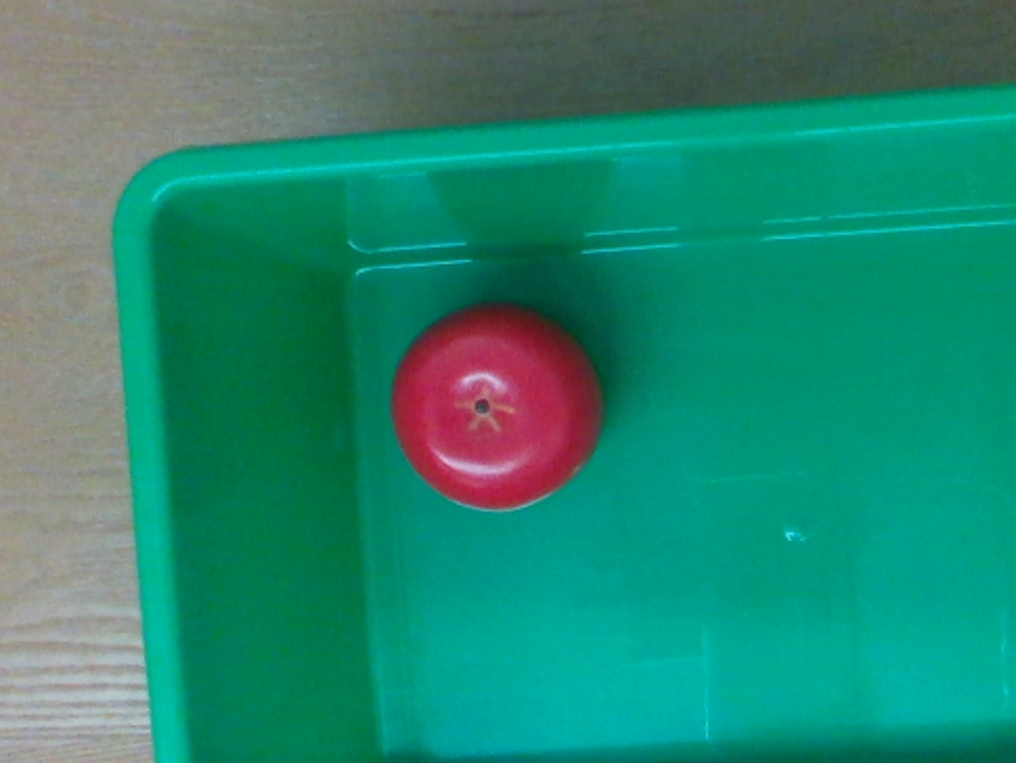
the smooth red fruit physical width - 0.071 m
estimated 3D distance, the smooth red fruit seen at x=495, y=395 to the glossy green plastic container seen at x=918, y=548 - 0.179 m
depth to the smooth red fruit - 0.435 m
